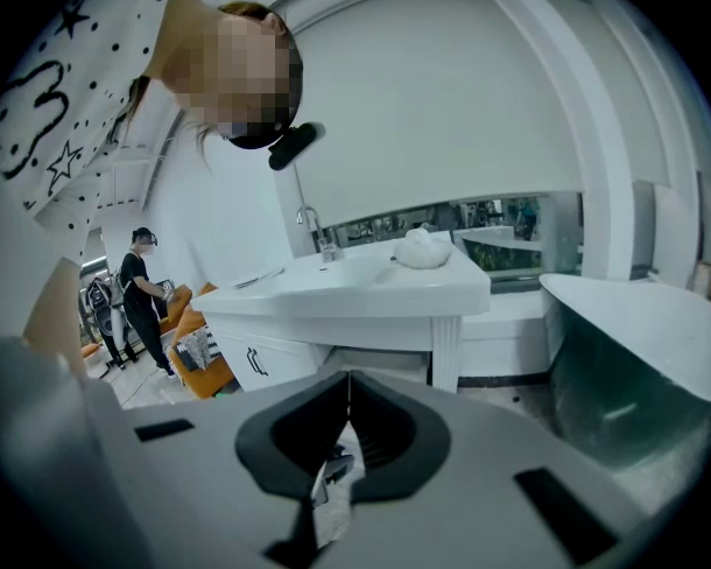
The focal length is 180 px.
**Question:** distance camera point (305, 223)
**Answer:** Approx. 1.05 m

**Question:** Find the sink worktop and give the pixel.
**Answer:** (360, 288)

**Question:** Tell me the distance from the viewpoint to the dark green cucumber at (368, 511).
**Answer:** Not visible

